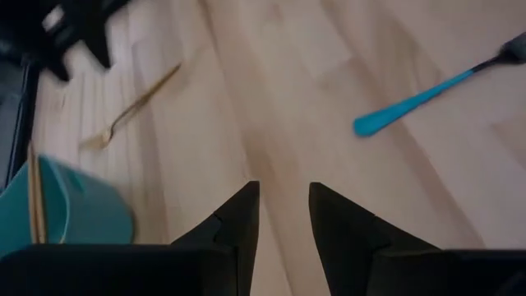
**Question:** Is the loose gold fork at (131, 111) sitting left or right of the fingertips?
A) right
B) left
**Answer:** B

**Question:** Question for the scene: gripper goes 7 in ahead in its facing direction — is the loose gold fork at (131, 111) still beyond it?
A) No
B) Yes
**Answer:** B

